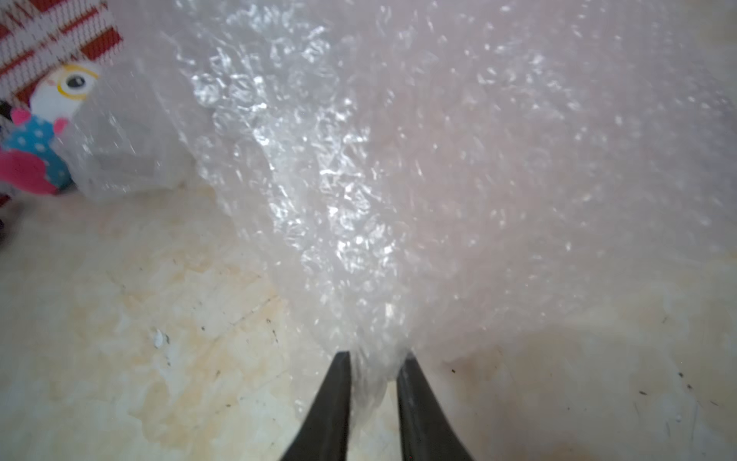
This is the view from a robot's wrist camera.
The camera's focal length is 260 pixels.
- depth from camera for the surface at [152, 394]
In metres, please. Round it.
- about 0.20 m
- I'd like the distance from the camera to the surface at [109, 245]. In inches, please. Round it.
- about 11 in
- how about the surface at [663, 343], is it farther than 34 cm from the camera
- no
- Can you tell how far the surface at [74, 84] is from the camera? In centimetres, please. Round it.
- about 34 cm
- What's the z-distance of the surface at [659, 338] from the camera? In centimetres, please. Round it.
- about 15 cm
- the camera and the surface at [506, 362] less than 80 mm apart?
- no
